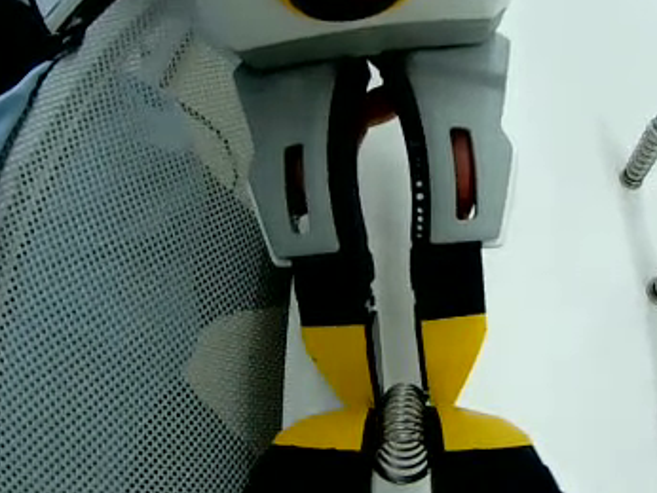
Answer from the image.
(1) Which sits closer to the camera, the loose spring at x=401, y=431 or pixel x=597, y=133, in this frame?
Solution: loose spring at x=401, y=431
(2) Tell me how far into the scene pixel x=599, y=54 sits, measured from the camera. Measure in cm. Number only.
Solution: 25.5
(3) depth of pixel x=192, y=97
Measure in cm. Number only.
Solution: 25.6
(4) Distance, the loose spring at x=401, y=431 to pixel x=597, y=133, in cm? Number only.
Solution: 24.4
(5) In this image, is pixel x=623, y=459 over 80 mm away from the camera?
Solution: Yes.
